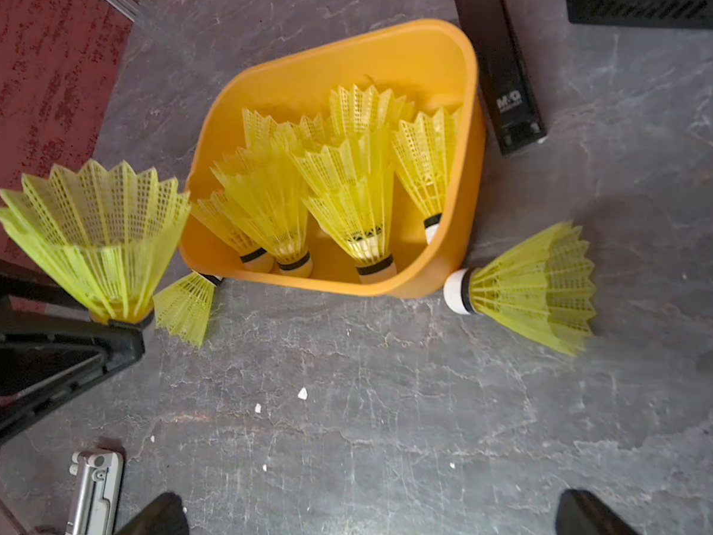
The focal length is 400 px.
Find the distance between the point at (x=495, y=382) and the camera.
Approx. 0.237 meters.
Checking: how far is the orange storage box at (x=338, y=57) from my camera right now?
Approx. 0.296 meters.
